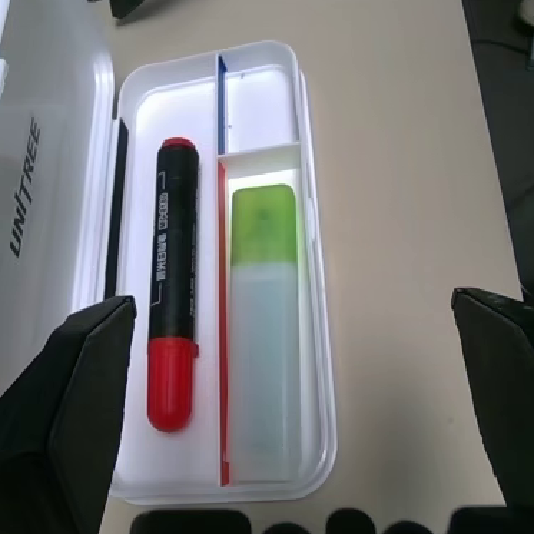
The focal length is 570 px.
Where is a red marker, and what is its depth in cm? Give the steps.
Location: (172, 275)
Endpoints: (152, 285), (195, 286)
Size in the image = sqrt((195 - 152)**2 + (286 - 285)**2) = 43 px
Actual size ~ 1.7 cm
Depth = focal length * actual size / size in the image = 570 * 1.7 / 43 = 22.5 cm
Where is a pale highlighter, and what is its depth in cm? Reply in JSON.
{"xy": [264, 318], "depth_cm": 21.8}
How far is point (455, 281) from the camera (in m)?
0.216
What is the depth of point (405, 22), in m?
0.276
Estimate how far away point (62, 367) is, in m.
0.091
